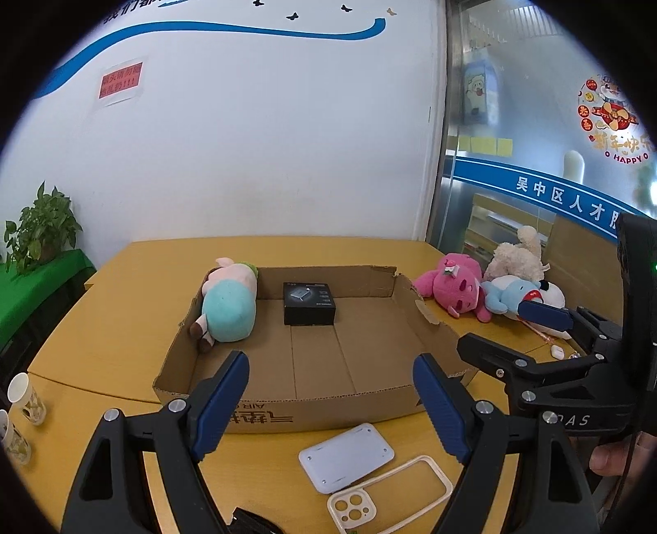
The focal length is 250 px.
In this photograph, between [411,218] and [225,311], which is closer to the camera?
[225,311]

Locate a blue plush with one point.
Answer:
(507,294)

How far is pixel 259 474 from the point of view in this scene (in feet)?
0.74

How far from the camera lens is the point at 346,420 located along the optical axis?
0.945 ft

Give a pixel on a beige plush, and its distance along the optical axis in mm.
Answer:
(519, 256), 544 mm

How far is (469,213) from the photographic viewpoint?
922 mm

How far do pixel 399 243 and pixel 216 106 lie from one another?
0.94 m

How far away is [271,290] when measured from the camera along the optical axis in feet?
1.81

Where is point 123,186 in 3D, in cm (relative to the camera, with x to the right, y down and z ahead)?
(-84.2, -39.8, 71.5)

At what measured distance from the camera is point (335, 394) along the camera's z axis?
34.7 cm

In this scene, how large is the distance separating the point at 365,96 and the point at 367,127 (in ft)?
0.45

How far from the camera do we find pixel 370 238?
3.480 ft

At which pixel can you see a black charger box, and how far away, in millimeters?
[308,303], 482 millimeters

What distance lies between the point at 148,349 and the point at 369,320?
1.478 feet

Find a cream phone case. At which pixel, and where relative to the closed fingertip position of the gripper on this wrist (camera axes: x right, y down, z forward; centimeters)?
[390,493], offset (7.1, 21.1, 8.4)

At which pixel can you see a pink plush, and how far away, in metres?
[451,287], 0.548 metres

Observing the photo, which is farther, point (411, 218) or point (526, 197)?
point (411, 218)

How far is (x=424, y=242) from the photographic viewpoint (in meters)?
1.11

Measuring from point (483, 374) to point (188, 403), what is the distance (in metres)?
0.49

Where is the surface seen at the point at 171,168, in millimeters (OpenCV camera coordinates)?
(-607, -444, 752)

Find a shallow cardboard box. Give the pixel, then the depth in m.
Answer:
[287,415], 0.257 m

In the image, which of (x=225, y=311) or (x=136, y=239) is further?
(x=136, y=239)

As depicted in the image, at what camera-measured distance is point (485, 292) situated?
57.3 centimetres
